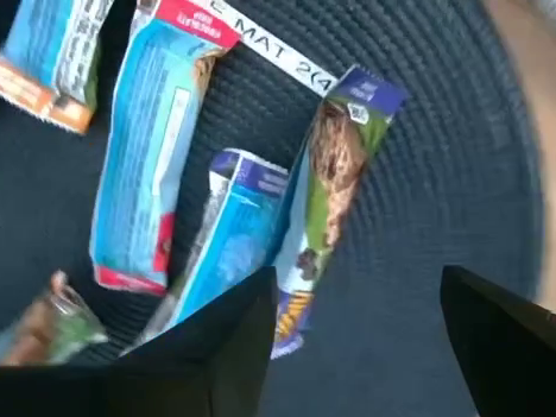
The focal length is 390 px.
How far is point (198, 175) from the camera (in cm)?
17.7
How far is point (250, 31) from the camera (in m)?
0.153
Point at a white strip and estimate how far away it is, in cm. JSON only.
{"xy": [181, 100], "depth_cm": 15.0}
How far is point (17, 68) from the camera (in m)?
0.153
